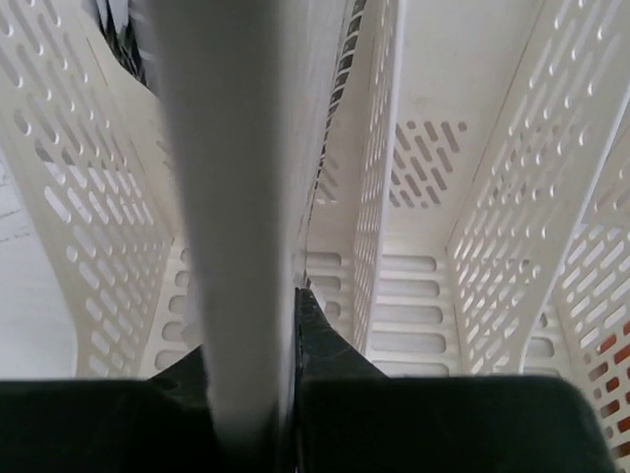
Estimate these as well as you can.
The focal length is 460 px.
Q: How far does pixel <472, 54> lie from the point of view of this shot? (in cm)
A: Roughly 24.5 cm.
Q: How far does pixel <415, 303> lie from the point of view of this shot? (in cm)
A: Roughly 36.3 cm.
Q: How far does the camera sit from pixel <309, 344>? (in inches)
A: Roughly 3.7 in.
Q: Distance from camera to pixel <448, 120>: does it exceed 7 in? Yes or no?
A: Yes.
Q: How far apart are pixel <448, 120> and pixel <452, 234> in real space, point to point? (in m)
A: Roughly 0.108 m.
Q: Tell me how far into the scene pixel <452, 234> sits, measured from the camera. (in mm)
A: Roughly 360 mm.
